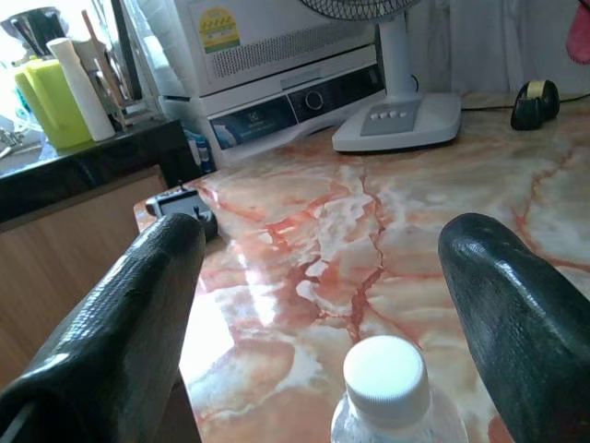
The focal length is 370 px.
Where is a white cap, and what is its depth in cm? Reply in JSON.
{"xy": [385, 377], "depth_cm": 12.9}
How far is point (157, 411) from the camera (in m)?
0.070
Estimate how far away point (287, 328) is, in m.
0.363
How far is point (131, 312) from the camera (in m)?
0.064
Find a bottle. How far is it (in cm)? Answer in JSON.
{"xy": [390, 405], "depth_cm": 12.3}
